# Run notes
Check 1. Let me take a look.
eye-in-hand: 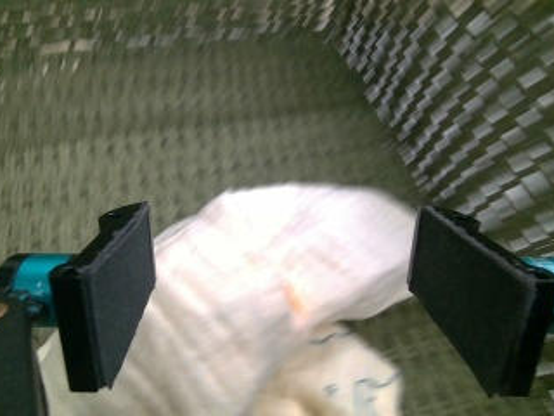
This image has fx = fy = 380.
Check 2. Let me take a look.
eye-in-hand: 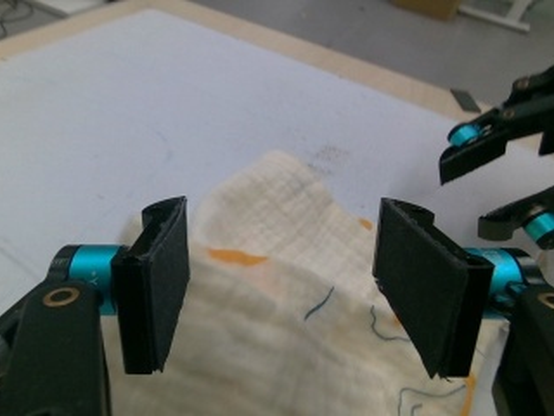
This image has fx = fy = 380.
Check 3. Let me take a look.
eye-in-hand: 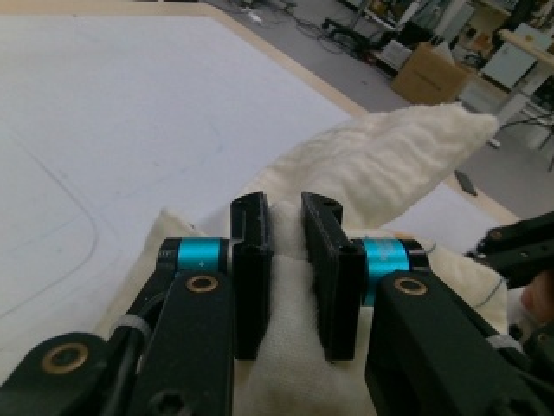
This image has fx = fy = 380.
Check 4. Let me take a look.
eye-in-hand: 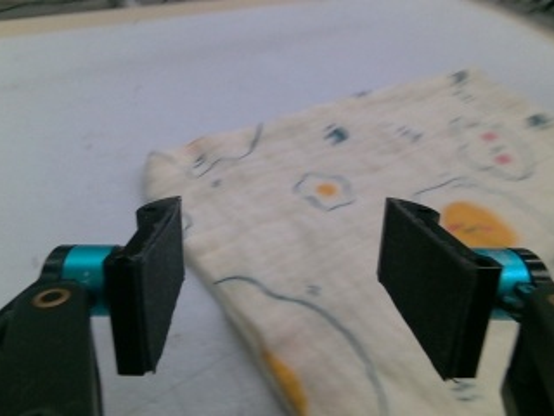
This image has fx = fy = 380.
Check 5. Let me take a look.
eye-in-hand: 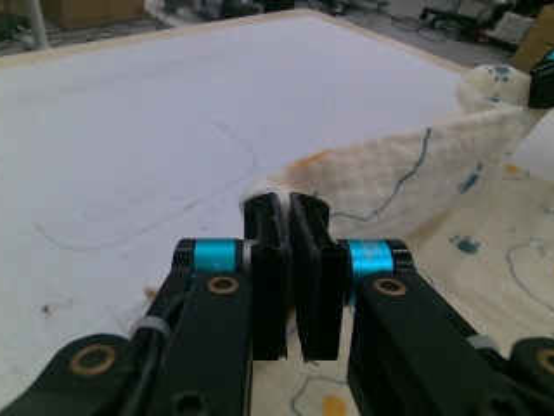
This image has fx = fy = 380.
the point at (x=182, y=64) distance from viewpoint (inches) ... 14
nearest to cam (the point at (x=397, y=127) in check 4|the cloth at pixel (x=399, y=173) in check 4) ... cloth at pixel (x=399, y=173) in check 4
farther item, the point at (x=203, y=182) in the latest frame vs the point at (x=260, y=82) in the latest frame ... point at (x=260, y=82) in the latest frame
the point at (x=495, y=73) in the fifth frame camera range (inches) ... 10
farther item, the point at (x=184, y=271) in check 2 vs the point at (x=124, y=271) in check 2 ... point at (x=184, y=271) in check 2
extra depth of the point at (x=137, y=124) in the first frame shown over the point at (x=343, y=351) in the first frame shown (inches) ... 2
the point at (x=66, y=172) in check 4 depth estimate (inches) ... 7
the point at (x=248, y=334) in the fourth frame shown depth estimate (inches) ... 6
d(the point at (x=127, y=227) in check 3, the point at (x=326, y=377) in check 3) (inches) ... 6
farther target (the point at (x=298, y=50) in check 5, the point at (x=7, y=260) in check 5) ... point at (x=298, y=50) in check 5
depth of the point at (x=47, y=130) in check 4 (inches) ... 8
